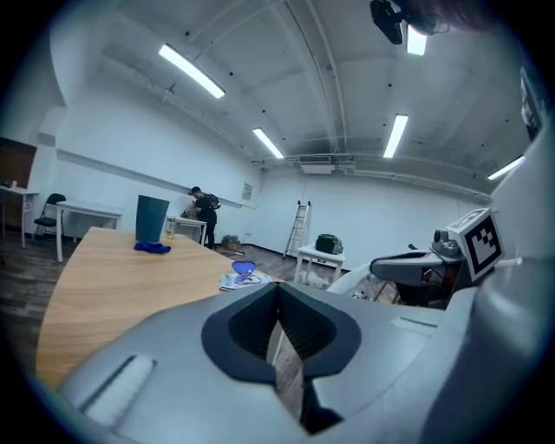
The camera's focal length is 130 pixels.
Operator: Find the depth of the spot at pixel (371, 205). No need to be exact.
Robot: 3.2 meters
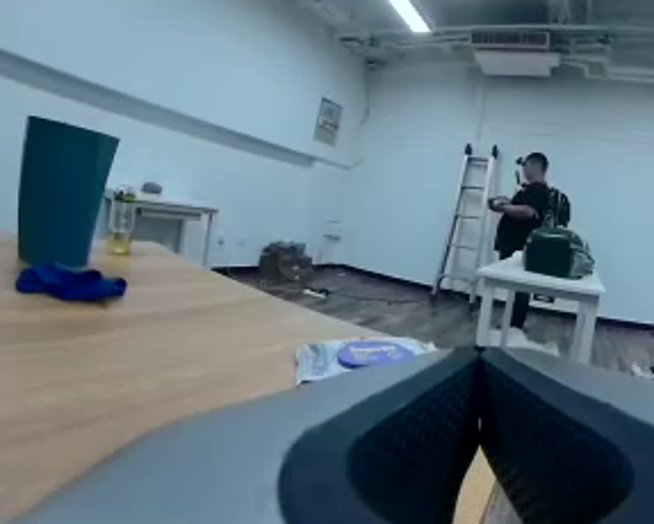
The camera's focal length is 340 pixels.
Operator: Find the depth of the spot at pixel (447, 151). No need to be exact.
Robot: 3.9 meters
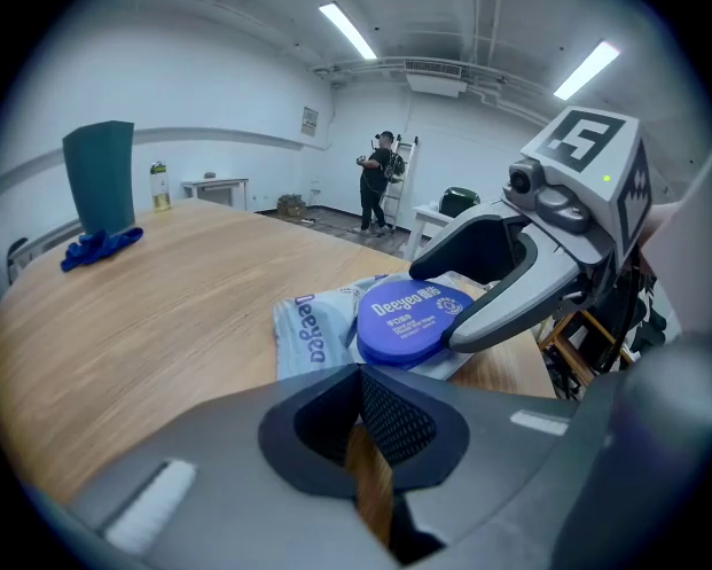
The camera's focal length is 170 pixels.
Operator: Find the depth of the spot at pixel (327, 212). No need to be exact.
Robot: 3.8 meters
